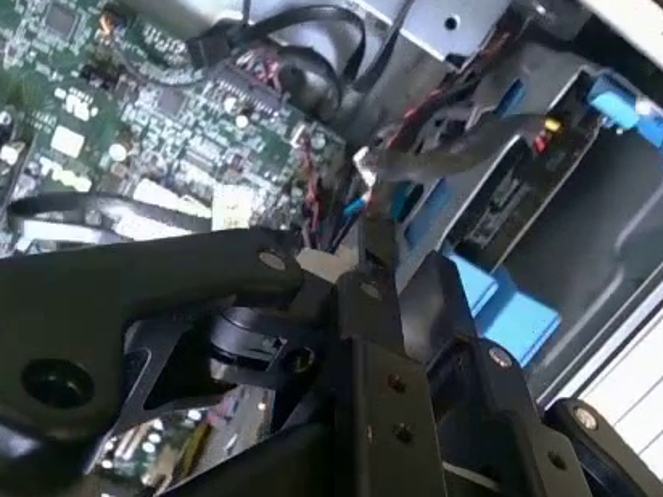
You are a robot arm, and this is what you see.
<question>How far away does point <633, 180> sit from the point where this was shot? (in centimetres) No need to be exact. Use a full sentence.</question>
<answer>Point <633, 180> sits 26 centimetres from the camera.</answer>
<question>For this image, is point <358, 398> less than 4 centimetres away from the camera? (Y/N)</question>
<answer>N.</answer>
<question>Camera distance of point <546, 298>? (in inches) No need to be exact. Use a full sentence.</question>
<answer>Point <546, 298> is at a depth of 10 inches.</answer>
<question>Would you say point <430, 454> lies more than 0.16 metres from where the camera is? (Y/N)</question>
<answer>N.</answer>
